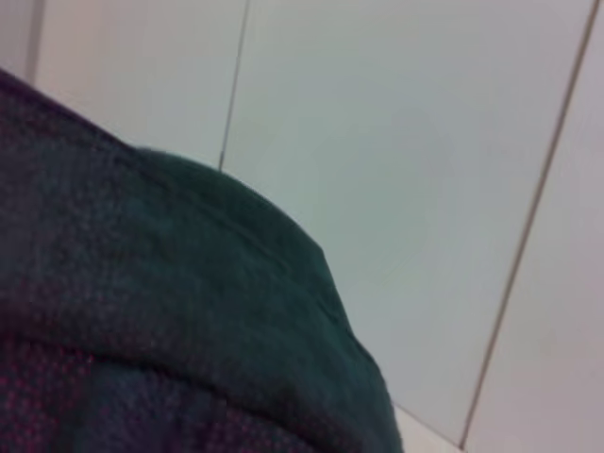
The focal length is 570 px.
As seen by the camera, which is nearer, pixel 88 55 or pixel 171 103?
pixel 171 103

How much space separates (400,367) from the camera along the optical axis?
496mm

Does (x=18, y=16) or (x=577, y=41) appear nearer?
(x=577, y=41)

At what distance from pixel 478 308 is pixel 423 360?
7.1 cm

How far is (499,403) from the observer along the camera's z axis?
1.423 ft

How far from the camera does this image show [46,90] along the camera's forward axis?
3.849 feet

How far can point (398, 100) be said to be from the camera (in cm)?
49.2

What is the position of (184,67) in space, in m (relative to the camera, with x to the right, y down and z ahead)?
(-0.163, -0.213, 0.758)

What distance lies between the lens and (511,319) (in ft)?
1.393

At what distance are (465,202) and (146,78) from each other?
564mm

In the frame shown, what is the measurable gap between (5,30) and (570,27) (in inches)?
47.82

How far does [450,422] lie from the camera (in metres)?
0.462

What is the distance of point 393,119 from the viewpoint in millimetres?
497

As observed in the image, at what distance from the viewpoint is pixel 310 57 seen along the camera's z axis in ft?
1.889

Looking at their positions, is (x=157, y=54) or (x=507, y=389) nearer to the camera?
(x=507, y=389)

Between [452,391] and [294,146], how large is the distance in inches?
11.17

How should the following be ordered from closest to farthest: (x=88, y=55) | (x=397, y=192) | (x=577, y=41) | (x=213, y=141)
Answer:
(x=577, y=41), (x=397, y=192), (x=213, y=141), (x=88, y=55)

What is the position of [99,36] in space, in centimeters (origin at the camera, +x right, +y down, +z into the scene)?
(-34.9, -32.3, 96.6)

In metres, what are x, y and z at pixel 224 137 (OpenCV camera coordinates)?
(-0.101, -0.111, 0.689)

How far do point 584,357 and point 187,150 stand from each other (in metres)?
0.535

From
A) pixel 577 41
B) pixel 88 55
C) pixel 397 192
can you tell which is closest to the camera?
pixel 577 41

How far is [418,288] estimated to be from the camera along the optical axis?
0.480m

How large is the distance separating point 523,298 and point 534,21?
198 mm
